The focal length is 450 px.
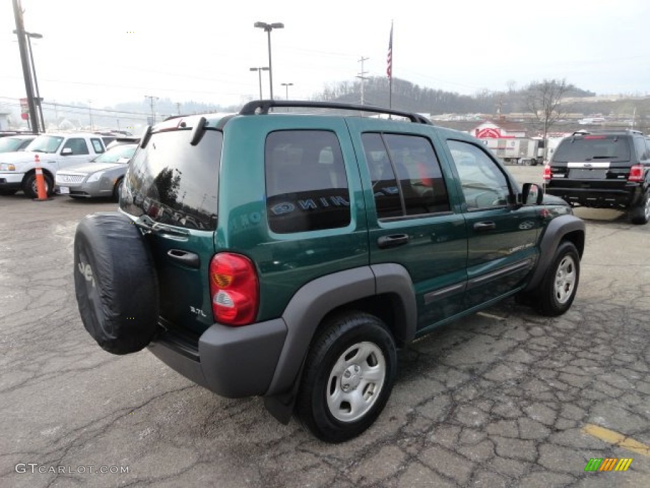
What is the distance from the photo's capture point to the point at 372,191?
260 cm

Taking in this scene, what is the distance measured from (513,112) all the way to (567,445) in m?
79.4

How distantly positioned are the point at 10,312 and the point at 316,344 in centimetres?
378

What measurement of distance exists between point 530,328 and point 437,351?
1.05 m

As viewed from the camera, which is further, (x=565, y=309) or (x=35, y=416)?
(x=565, y=309)

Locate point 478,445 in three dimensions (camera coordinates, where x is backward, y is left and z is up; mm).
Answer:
(-2518, -850, -1117)

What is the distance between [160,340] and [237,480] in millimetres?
829

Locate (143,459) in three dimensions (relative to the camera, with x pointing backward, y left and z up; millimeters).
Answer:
(-2439, 977, -1154)

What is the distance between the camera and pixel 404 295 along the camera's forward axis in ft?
8.85

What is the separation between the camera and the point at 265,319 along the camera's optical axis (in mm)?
2180

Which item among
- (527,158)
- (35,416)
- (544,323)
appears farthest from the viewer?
(527,158)

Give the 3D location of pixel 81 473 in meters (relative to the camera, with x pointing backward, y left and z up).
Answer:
(-2.34, 1.25, -1.18)

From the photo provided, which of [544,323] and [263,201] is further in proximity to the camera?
[544,323]

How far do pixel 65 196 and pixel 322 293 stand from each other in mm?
13242

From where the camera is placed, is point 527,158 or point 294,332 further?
point 527,158

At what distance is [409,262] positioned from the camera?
2760 mm

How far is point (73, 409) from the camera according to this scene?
290 cm

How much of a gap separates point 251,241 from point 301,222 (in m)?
0.30

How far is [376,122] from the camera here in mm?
2797

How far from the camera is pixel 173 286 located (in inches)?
96.0

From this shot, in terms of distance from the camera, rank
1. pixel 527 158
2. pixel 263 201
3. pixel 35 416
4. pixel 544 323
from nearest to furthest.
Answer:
pixel 263 201
pixel 35 416
pixel 544 323
pixel 527 158

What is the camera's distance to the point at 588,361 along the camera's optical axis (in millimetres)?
3467

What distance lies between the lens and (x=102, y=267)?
2279 millimetres
